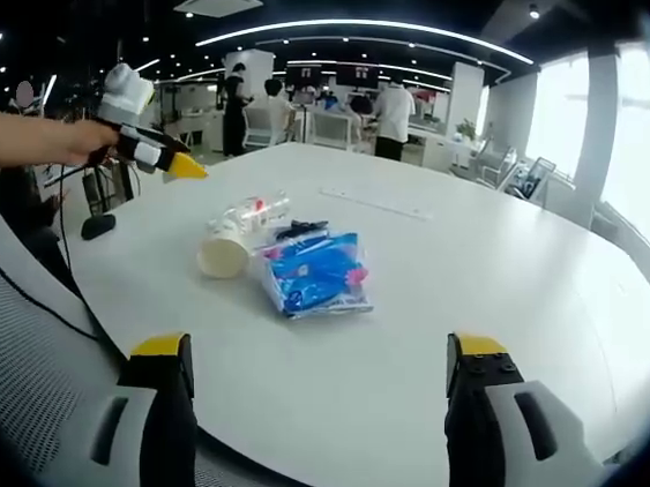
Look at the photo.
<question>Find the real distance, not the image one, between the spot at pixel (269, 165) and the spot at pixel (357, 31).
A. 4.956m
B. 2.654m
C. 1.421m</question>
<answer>A</answer>
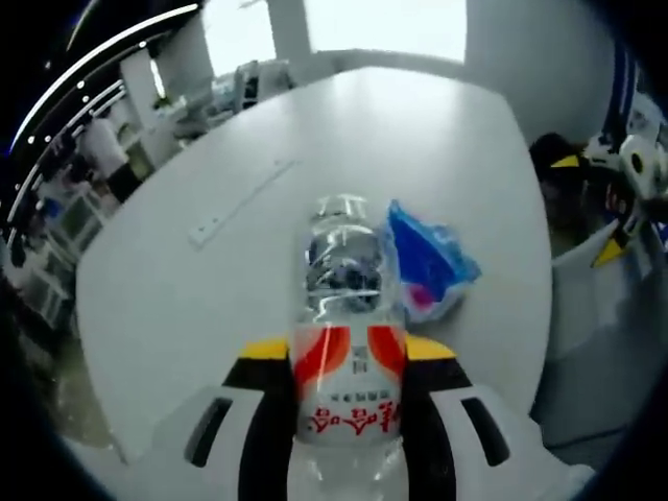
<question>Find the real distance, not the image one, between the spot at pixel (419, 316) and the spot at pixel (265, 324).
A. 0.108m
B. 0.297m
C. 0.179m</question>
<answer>C</answer>
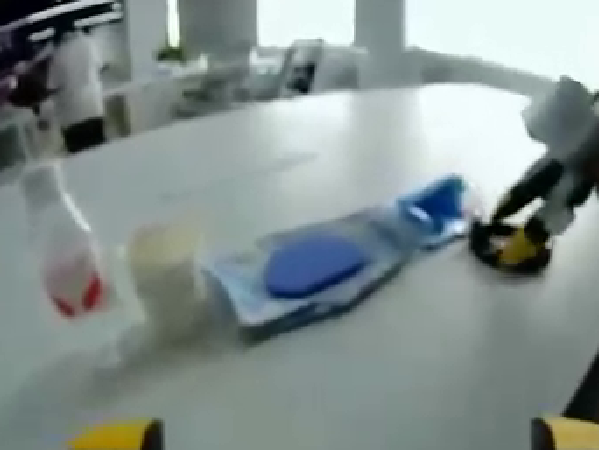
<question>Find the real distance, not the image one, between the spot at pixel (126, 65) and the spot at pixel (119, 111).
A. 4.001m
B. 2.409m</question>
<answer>B</answer>
